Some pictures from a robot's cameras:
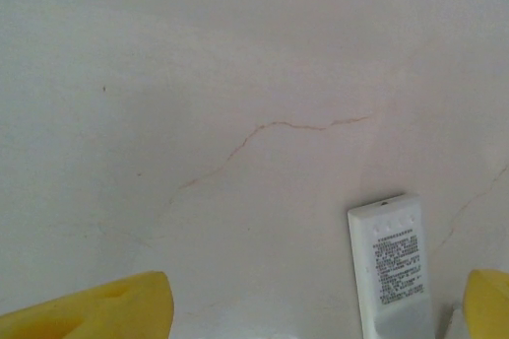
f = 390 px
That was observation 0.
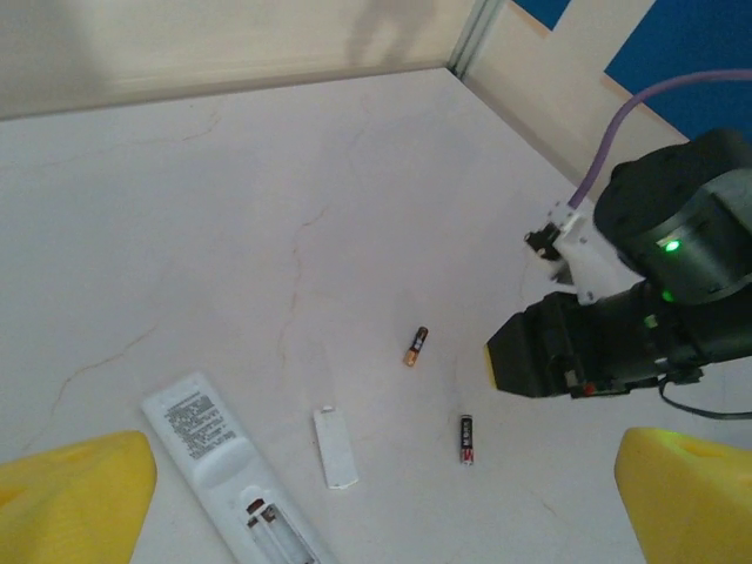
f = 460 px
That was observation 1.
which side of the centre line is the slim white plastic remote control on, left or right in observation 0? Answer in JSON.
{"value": "right"}

